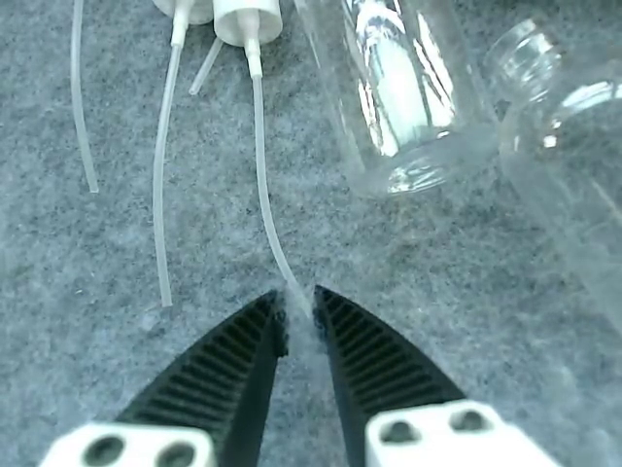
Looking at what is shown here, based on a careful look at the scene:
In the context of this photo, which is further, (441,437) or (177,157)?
(177,157)

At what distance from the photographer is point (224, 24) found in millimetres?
148

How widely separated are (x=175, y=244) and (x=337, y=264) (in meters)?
0.059

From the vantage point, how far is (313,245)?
14.6cm

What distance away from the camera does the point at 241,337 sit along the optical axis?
111 mm

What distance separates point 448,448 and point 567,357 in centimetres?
7.4

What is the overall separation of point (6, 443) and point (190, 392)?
0.118 meters

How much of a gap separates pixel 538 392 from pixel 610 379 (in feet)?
0.064

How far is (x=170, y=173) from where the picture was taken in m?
0.162

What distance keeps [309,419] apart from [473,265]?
0.229ft

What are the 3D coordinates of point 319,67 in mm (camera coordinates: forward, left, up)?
(156, -3, 58)

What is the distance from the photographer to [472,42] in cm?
14.7

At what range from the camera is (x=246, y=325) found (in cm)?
11.7

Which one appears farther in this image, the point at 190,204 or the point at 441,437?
the point at 190,204

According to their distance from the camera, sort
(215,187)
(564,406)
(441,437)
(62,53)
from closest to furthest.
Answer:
1. (441,437)
2. (564,406)
3. (215,187)
4. (62,53)

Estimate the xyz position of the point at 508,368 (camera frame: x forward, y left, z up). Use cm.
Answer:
(12.8, -5.8, -4.0)

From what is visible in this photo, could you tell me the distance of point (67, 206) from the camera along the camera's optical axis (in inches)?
6.67

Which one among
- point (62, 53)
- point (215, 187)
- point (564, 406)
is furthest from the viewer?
point (62, 53)

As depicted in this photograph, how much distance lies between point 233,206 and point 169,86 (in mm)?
55

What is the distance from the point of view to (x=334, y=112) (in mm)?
152

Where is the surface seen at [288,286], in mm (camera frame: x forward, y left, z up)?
(146, 7, -18)

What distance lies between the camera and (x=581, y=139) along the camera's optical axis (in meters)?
0.134
